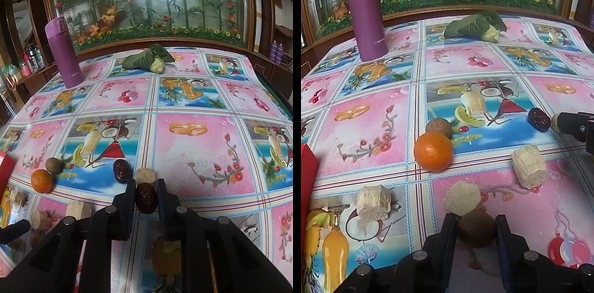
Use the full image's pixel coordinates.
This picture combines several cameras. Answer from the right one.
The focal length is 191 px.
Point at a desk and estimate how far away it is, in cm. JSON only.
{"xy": [539, 63], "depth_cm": 29.6}
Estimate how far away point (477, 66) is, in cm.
26.7
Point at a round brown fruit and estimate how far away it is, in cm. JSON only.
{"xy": [477, 233], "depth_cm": 11.3}
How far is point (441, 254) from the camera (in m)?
0.08
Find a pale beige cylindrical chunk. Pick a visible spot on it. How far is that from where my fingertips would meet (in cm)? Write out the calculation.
Where the fingertips would meet: pixel (475, 220), depth ~ 13.1 cm
Pale beige cylindrical chunk: pixel (462, 198), depth ~ 12.7 cm
Forward = object depth - fingertip depth = 12.7 - 13.1 = -0.4 cm
Right of the fingertips ~ -0.8 cm
Down from the fingertips ~ -1.6 cm
Distance = sqrt(forward**2 + right**2 + down**2) = sqrt((-0.4)**2 + (-0.8)**2 + (-1.6)**2) = 1.8 cm
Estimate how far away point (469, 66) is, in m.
0.27
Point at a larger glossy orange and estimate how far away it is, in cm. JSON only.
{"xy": [433, 152], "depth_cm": 13.8}
